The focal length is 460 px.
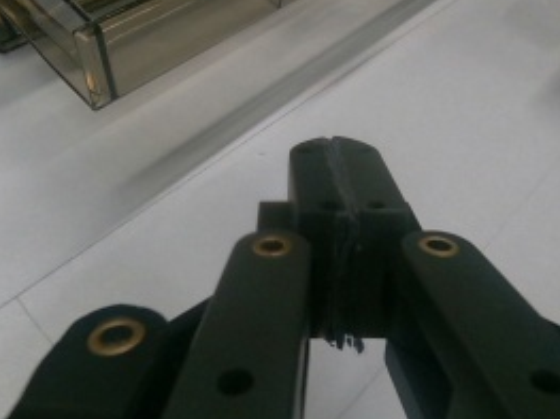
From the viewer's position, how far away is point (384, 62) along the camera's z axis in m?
0.211

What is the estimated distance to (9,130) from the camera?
0.556ft

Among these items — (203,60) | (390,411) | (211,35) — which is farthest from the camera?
(203,60)

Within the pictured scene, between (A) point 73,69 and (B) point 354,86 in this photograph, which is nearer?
(A) point 73,69

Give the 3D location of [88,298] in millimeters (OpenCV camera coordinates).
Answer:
(-58, 27, 141)

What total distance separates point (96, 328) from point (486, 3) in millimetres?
260

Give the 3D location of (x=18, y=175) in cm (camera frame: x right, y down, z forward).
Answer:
(-9.0, -1.2, 16.0)

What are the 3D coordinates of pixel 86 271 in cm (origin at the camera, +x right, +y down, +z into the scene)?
(-6.0, 1.9, 14.5)

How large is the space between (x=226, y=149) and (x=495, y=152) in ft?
0.366

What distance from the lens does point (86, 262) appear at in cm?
14.7

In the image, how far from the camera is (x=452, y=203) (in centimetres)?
17.5

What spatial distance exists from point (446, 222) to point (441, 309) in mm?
114

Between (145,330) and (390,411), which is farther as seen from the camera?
(390,411)

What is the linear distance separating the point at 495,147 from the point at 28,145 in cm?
18.2

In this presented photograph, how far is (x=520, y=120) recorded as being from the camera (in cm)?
20.3

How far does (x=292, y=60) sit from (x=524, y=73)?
114mm

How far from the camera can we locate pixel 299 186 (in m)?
0.094

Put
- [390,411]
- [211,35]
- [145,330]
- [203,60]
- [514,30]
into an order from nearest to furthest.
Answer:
1. [145,330]
2. [390,411]
3. [211,35]
4. [203,60]
5. [514,30]

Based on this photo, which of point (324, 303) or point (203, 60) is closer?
point (324, 303)

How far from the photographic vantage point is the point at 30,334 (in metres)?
0.134

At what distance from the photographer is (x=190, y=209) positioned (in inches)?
6.33

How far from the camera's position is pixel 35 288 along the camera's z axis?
0.141m

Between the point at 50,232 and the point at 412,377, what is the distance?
0.124 m
